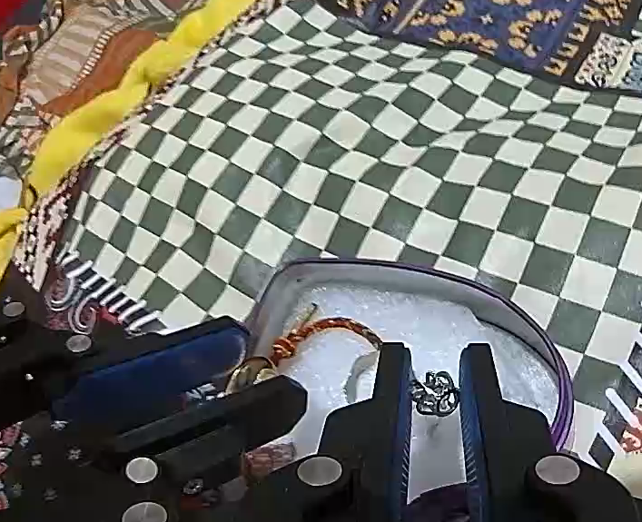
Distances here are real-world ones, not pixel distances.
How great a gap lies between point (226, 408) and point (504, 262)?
0.103 metres

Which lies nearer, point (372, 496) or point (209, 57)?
point (372, 496)

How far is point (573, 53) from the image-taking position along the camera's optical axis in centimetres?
24.8

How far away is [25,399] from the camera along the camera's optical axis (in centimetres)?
13.1

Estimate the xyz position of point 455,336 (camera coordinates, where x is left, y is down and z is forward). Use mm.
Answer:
(-38, 22, 156)

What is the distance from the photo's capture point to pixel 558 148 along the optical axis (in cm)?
19.6

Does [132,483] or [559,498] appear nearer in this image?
[559,498]

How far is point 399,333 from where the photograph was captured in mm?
165

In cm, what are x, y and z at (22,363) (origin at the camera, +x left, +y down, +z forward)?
(7.9, 2.7, 13.0)

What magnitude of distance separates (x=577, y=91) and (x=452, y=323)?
14.5 centimetres

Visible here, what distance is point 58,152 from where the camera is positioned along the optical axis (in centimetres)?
38.0

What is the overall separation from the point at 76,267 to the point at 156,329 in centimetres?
7.0

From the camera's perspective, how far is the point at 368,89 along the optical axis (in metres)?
0.247

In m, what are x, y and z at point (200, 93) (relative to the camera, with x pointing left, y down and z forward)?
(0.062, -0.081, 0.267)

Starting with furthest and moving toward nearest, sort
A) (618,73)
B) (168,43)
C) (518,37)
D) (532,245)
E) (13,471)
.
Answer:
(168,43) → (518,37) → (618,73) → (13,471) → (532,245)

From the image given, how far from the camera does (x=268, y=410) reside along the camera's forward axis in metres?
0.136

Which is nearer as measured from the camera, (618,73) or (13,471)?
(13,471)

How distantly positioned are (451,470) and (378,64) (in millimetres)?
197

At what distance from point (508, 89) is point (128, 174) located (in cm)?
18.5

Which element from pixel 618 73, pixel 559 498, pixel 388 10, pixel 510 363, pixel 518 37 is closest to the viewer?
pixel 559 498

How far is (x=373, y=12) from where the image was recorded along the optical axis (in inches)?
11.40

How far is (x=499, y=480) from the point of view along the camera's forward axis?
0.078 meters

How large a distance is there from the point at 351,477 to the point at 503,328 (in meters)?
0.083
